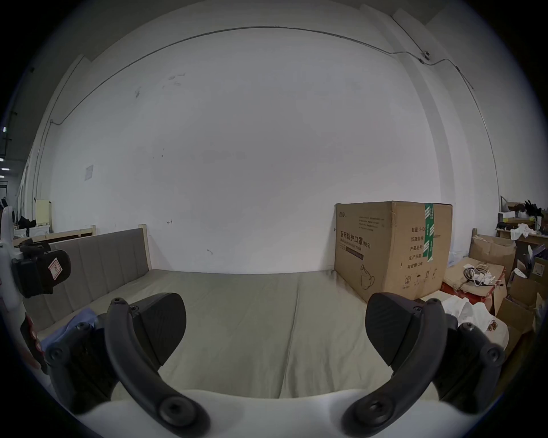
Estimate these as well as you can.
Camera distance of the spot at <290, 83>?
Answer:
106.0 centimeters
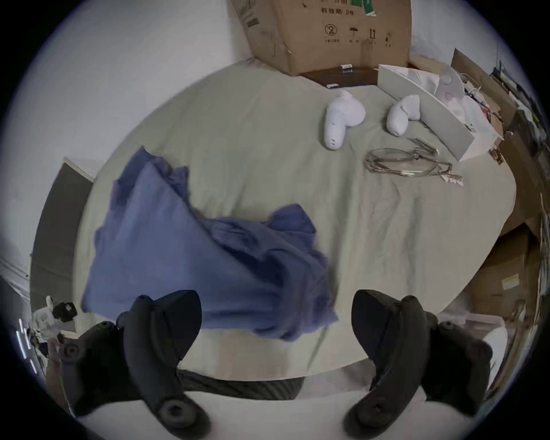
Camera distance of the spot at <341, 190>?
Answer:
18.6 centimeters
